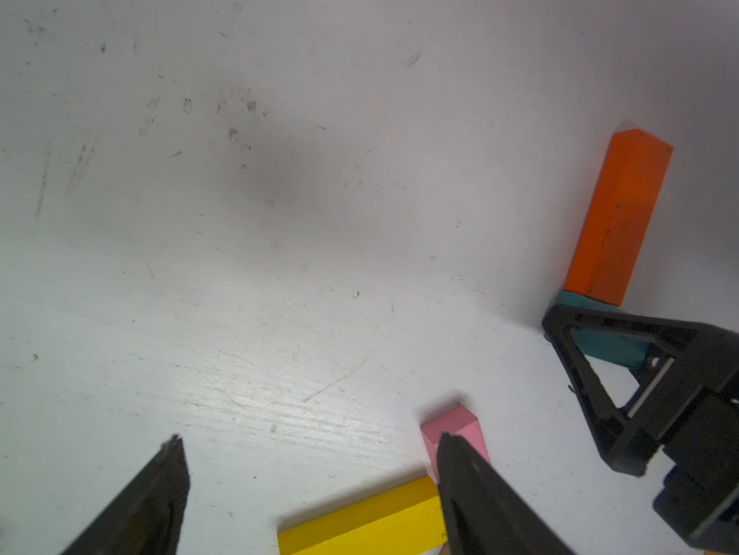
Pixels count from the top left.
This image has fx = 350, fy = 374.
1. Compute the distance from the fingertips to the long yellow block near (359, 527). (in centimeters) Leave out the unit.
12.3
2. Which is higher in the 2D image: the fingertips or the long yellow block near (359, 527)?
the fingertips
